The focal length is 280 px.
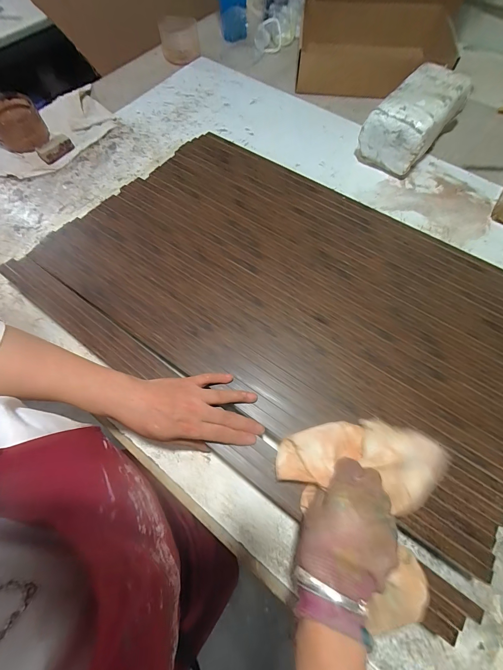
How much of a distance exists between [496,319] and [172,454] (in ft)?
1.671

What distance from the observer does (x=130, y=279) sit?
44.5cm

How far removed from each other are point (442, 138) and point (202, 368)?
0.779 m

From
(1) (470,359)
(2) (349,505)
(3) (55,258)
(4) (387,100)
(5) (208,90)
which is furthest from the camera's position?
(5) (208,90)

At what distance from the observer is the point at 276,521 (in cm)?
34.7

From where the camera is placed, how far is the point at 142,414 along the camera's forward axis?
313 mm

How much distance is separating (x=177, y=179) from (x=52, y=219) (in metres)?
0.269

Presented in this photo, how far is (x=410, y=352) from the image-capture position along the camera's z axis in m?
0.399

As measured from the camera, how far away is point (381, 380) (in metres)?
0.380

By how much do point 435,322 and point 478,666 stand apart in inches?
15.53

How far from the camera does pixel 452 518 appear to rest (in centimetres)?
31.4

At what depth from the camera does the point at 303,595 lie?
234mm

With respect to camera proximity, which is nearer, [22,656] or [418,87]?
[22,656]

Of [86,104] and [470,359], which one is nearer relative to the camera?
[470,359]

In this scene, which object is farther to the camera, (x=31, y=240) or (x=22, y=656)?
(x=31, y=240)

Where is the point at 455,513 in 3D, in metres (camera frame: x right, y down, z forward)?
(0.231, 0.203, 0.317)

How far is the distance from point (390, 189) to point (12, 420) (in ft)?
2.307

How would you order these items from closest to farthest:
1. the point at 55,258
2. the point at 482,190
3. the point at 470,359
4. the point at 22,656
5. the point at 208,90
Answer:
the point at 22,656
the point at 470,359
the point at 55,258
the point at 482,190
the point at 208,90

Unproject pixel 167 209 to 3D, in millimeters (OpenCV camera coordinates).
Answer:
(-152, -229, 507)

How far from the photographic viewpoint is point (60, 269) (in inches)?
17.83

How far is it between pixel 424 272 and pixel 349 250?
0.121m

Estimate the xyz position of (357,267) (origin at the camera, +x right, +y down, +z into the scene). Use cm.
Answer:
(17.4, -11.0, 45.7)

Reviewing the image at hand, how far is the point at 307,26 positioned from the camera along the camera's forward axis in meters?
0.666
